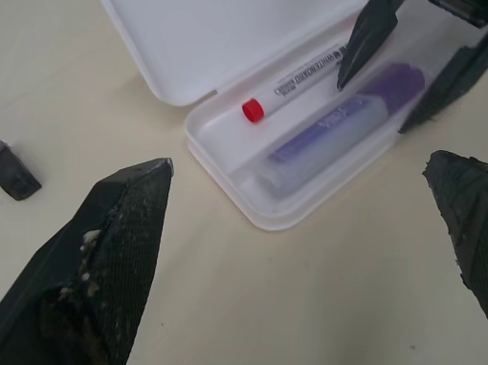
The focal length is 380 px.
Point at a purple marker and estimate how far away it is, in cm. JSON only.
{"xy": [306, 155], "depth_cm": 21.3}
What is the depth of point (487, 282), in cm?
7.5
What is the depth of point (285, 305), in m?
0.168
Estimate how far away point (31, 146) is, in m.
0.235
